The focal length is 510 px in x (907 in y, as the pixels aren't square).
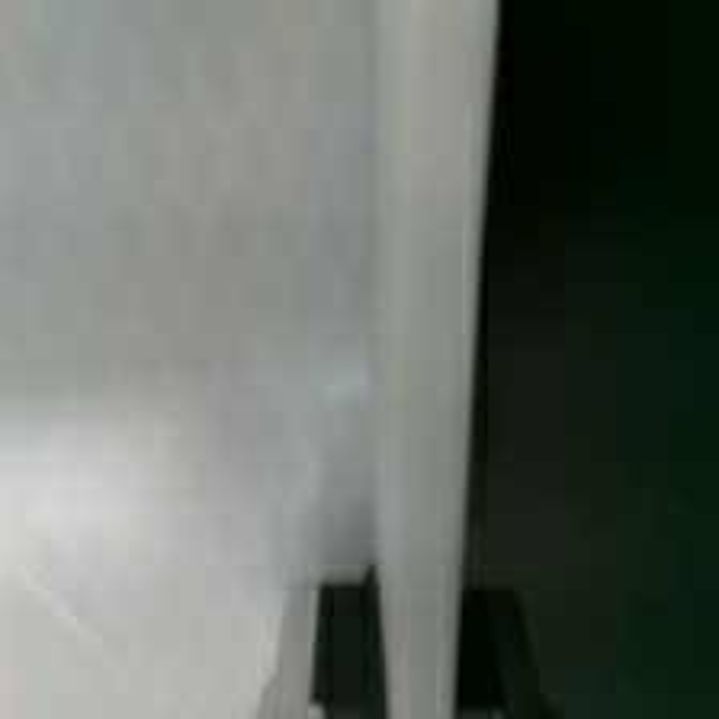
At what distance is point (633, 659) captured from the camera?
4.30 inches

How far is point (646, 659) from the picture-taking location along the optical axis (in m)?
0.110

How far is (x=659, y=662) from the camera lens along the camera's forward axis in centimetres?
11.0
